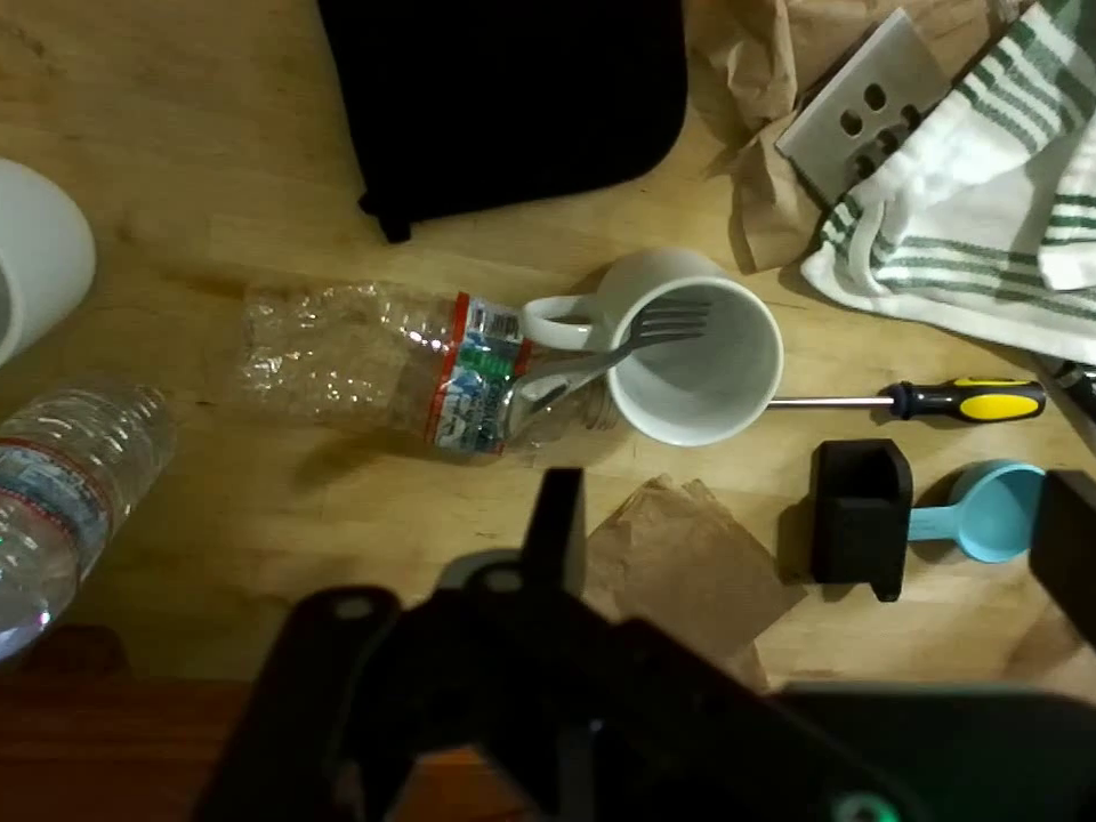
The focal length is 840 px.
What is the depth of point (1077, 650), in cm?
64.0
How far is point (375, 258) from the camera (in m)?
0.42
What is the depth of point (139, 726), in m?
0.34
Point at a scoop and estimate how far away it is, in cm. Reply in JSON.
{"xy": [985, 521], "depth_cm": 54.8}
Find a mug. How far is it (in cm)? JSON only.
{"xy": [0, 230], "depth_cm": 31.2}
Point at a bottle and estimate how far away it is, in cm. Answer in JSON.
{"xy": [16, 521], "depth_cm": 30.2}
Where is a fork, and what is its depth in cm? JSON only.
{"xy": [670, 321], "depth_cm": 44.0}
